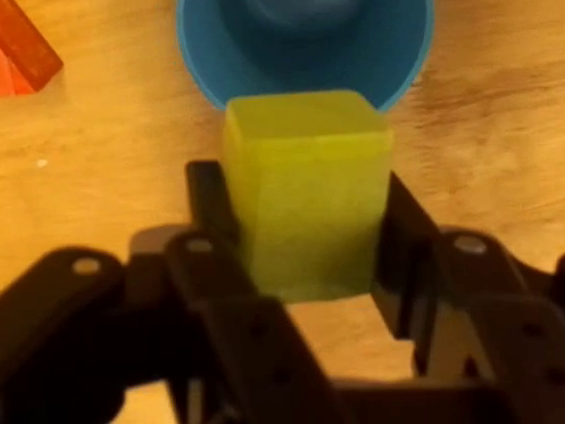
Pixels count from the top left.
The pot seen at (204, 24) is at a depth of 24 centimeters.
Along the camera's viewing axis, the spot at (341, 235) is 15 centimeters out.
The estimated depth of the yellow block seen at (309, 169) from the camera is 14 centimeters.
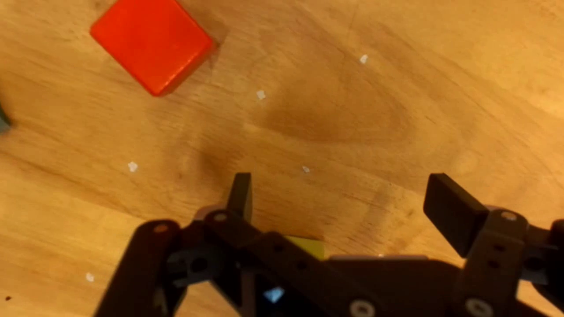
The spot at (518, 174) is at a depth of 20 centimeters.
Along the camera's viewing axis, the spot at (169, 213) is 19 centimeters out.
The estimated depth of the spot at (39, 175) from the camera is 18 centimeters.
